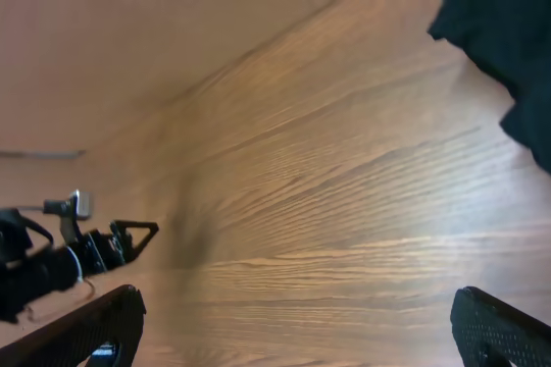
### How far should the end effector advance along its axis to be level with the black fabric @ column 546, row 45?
About 163 mm

### I'd like to know the vertical offset, gripper frame, from my fingers' line to the black fabric @ column 546, row 45.
63 mm up

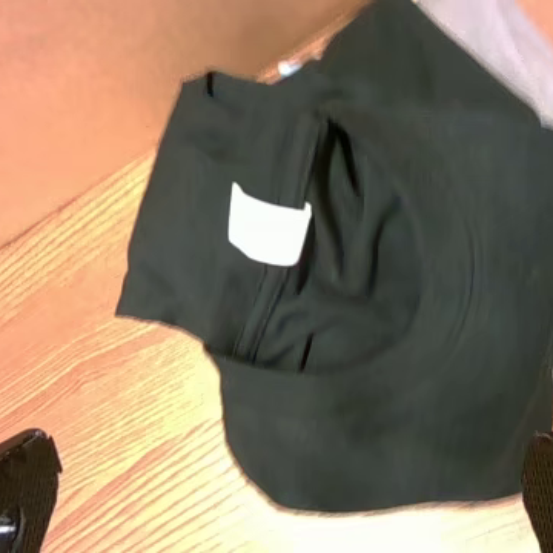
### How far should the end effector advance along its axis to be level with the black fabric @ column 383, row 344?
About 150 mm

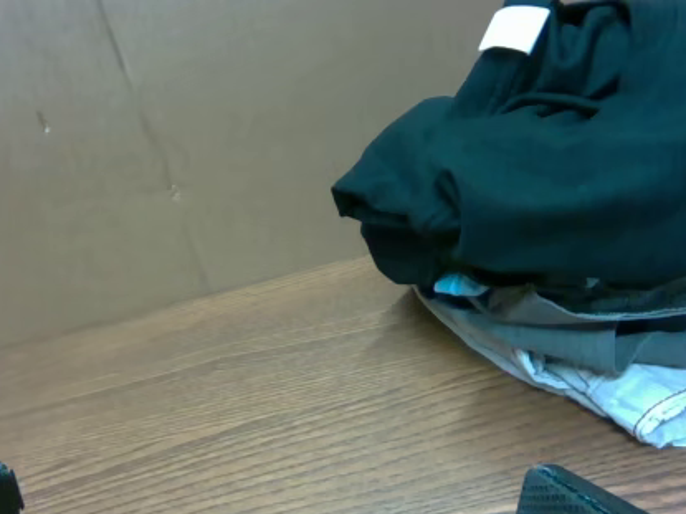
### How far should the end effector advance along its axis to be level with the black fabric @ column 587, row 171?
About 181 mm

